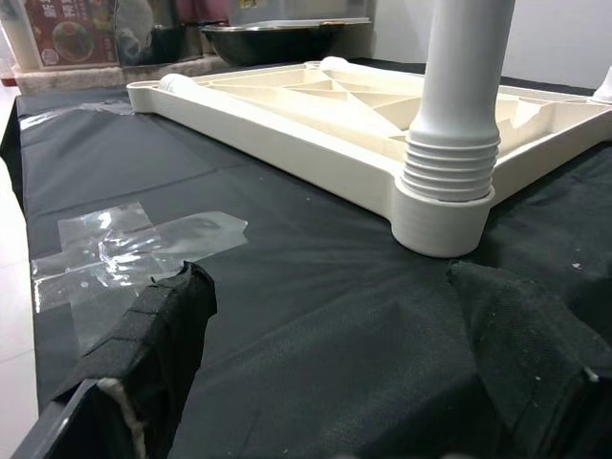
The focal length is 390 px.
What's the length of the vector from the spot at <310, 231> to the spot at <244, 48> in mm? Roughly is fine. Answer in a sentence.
distance from the spot at <310, 231> to the spot at <244, 48> is roughly 744 mm

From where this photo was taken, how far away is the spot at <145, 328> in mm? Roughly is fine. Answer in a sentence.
The camera's distance to the spot at <145, 328> comes out to 70 mm.

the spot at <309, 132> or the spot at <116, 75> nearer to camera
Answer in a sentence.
Looking at the spot at <309, 132> and the spot at <116, 75>, what sits nearer the lens is the spot at <309, 132>.

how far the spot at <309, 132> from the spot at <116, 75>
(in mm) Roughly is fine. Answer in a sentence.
The straight-line distance between the spot at <309, 132> and the spot at <116, 75> is 862 mm.

